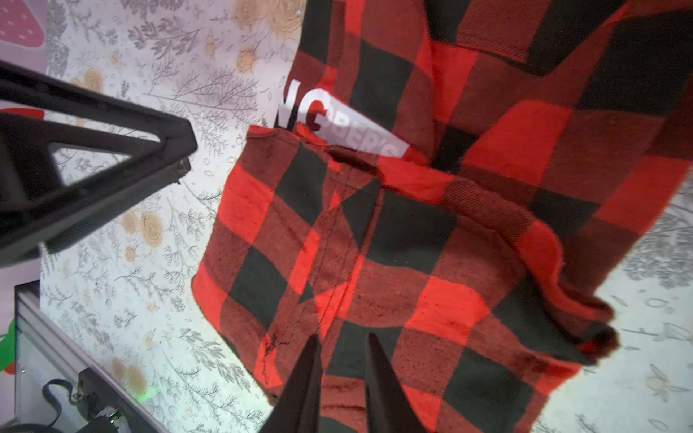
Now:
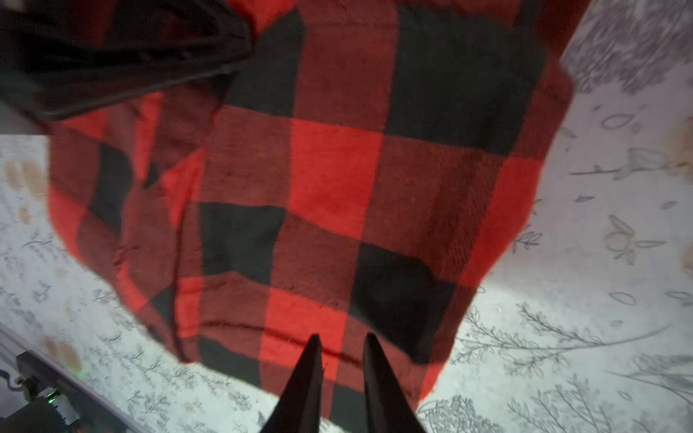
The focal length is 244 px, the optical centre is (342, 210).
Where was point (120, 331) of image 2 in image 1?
[199, 368]
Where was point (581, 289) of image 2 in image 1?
[627, 412]
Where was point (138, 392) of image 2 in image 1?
[201, 426]
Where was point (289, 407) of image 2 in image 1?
on the gripper
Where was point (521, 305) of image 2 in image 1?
[578, 415]
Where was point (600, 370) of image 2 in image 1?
out of view
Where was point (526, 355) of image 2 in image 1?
out of view
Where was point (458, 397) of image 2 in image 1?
out of view
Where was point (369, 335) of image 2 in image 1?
on the gripper
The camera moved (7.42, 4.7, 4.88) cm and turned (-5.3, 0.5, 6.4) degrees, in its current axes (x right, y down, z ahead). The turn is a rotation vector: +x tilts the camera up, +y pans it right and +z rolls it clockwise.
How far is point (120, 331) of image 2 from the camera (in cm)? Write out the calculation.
Match in image 1: (199, 368)
Lens distortion: small, but non-square pixels can throw off triangulation
Estimated depth ~ 24.4 cm
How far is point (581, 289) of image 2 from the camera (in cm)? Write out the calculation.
Match in image 1: (627, 412)
Lens distortion: small, but non-square pixels can throw off triangulation
Estimated depth ~ 10.5 cm
